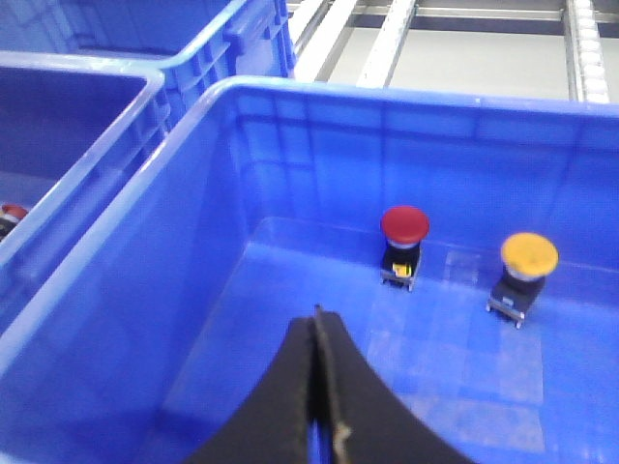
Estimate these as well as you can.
Input: How far is the spot at (120,403) from where the picture was taken?
Options: 21 cm | 45 cm | 31 cm
Output: 31 cm
Input: Determine the additional camera distance of the spot at (6,221) over the spot at (493,282).
Options: 17 cm | 5 cm | 8 cm | 11 cm
Output: 8 cm
Input: Can you tell how far the spot at (401,320) is from the camera?
Options: 39 cm | 26 cm
Output: 39 cm
